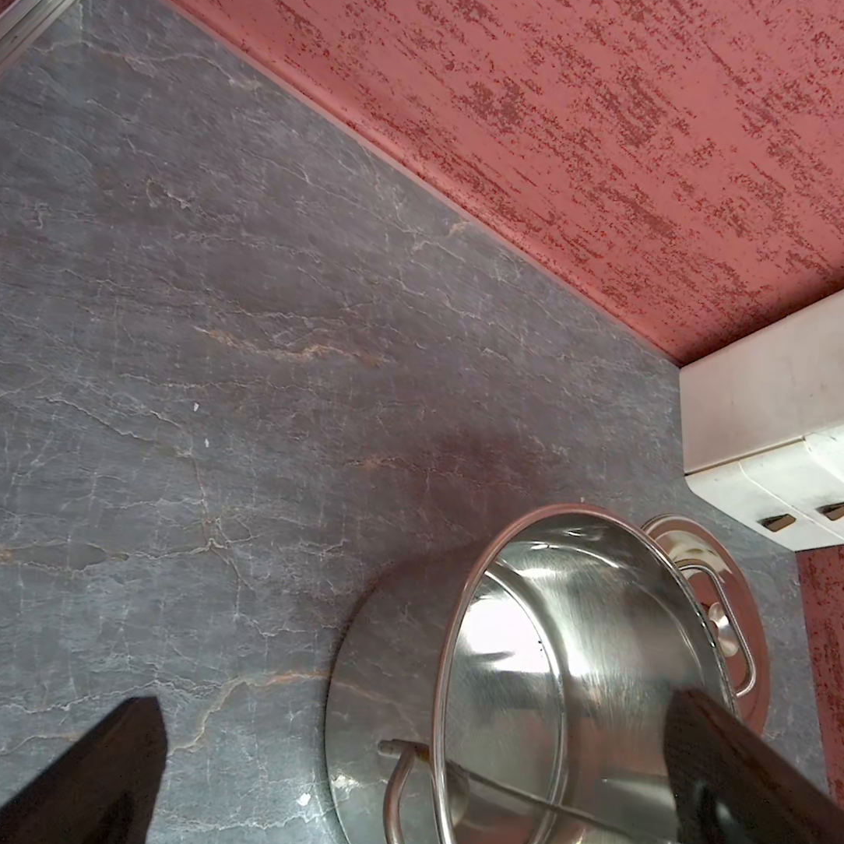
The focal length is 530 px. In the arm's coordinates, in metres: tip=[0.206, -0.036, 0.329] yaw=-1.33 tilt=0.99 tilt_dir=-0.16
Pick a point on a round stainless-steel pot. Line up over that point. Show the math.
Round stainless-steel pot: at (522, 649)
Where the gripper would land: (171, 680)
Gap right in the image ~ 0.304 m
Gap up in the image ~ 0.019 m
Image right, in the arm's axes = (cos(yaw), sin(yaw)) = (cos(-1.33), sin(-1.33)) = (0.238, -0.971)
Image up, in the arm's axes = (-sin(yaw), cos(yaw)) = (0.971, 0.238)
Move = gap right * image right + gap up * image up = 0.304 * (0.238, -0.971) + 0.019 * (0.971, 0.238) = (0.091, -0.291) m
Target = tip + move = (0.206, -0.036) + (0.091, -0.291) = (0.297, -0.327) m
Distance to move = sqrt(0.091**2 + (-0.291)**2) = 0.305 m
Lined up already (within 0.02 m)? 0.305 >= 0.02, so no
